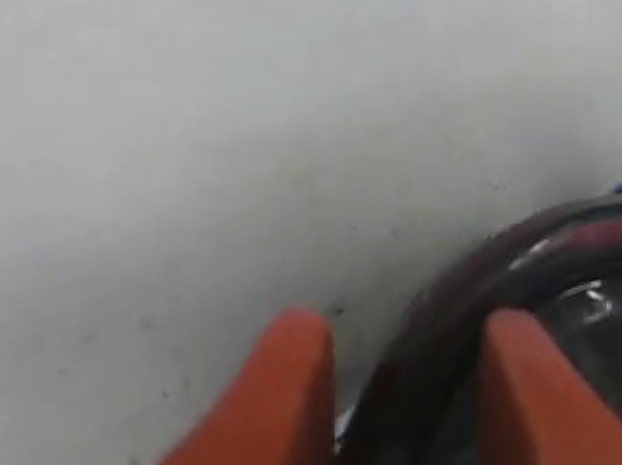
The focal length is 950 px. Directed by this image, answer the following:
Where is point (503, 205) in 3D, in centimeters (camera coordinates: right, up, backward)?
(6.4, 0.9, -31.4)

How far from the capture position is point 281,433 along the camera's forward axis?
0.089 meters

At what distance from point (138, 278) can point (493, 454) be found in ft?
0.549

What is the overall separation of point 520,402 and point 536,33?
26.6 cm

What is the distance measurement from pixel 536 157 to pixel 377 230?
77 millimetres

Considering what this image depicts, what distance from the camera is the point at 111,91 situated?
0.797 feet

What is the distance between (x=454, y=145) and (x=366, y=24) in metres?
0.049

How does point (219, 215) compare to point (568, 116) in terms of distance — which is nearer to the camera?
point (219, 215)

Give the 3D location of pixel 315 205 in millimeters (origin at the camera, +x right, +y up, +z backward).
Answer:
(1, 8, -273)

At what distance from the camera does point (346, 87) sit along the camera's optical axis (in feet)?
0.932

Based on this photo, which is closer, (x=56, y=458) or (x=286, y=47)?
(x=56, y=458)

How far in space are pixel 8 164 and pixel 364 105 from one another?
10.7 centimetres

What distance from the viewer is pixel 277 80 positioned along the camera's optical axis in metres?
0.270

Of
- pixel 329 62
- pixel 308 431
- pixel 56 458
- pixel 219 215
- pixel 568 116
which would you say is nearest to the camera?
pixel 308 431

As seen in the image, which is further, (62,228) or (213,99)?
(213,99)

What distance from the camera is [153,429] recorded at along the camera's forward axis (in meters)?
0.240

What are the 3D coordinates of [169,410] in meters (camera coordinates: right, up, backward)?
(-0.034, -0.043, -0.242)

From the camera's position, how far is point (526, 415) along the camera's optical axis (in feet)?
0.292

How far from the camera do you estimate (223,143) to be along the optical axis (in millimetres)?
258

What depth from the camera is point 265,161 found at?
0.265 metres

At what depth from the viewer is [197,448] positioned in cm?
8.6

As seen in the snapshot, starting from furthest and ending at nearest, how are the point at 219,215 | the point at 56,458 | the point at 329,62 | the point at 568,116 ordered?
the point at 568,116
the point at 329,62
the point at 219,215
the point at 56,458

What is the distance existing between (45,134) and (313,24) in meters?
0.088
